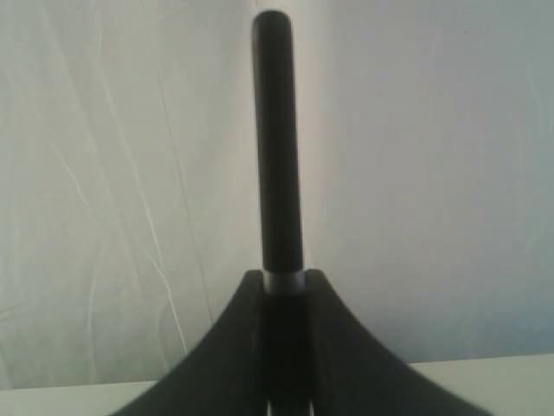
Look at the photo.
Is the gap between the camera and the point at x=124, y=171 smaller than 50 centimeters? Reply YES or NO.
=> NO
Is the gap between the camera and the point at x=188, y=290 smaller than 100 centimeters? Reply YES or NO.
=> YES
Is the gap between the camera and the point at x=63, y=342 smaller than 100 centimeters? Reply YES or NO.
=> YES
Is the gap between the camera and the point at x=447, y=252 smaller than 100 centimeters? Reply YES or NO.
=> YES
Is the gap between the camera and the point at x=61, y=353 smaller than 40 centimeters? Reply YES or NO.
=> NO
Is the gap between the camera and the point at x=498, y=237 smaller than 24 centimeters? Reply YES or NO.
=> NO
